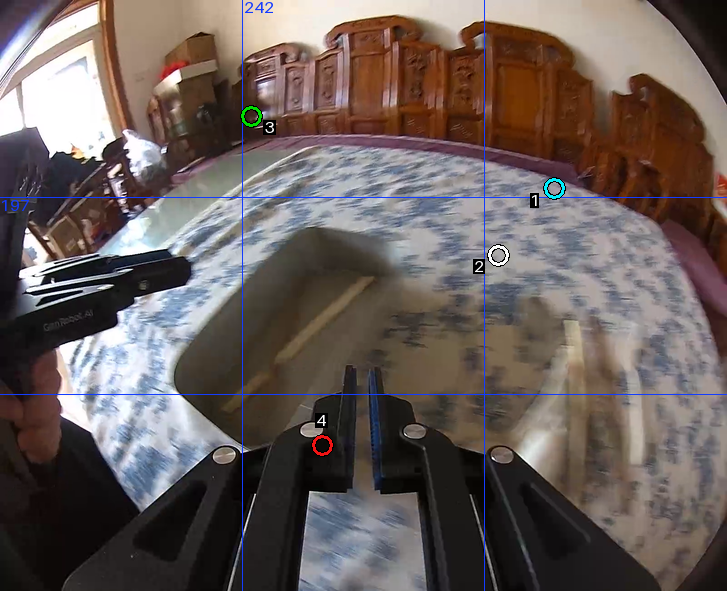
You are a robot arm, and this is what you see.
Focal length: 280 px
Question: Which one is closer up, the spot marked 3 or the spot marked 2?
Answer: Between the spot marked 3 and the spot marked 2, the lens is nearest to the spot marked 2.

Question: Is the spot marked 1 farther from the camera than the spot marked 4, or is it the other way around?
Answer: In this photo, of the spot marked 1 and the spot marked 4, the more distant one is the spot marked 1.

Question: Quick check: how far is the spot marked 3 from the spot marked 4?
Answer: Measured point to point, the spot marked 3 and the spot marked 4 are 199.8 cm apart.

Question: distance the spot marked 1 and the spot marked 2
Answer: Going straight from the spot marked 1 to the spot marked 2 covers 33.5 cm.

